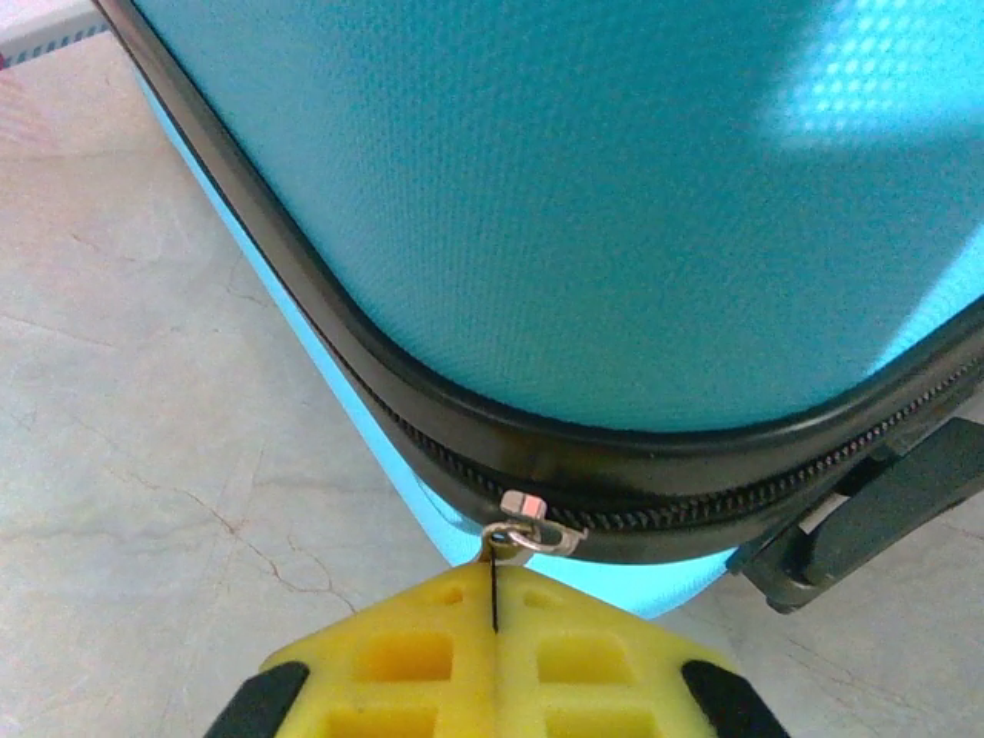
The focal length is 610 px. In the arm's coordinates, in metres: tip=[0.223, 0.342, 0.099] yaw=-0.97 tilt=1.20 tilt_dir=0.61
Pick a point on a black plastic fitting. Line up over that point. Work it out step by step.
Black plastic fitting: at (854, 531)
Spot straight below the gripper: (494, 598)
Gap right in the picture ≈ 0.065 m
Gap up in the picture ≈ 0.015 m
Picture right, in the arm's axes = (cos(yaw), sin(yaw)) = (cos(-0.97), sin(-0.97)) = (0.565, -0.825)
Picture up, in the arm's axes = (-sin(yaw), cos(yaw)) = (0.825, 0.565)
Move = gap right × picture right + gap up × picture up = 0.065 × (0.565, -0.825) + 0.015 × (0.825, 0.565) = (0.049, -0.045) m
Target = tip + move = (0.223, 0.342) + (0.049, -0.045) = (0.272, 0.297) m
Length of the move = √(0.049² + (-0.045)²) = 0.067 m
Lined up already (within 0.02 m)? 0.067 ≥ 0.02, so no
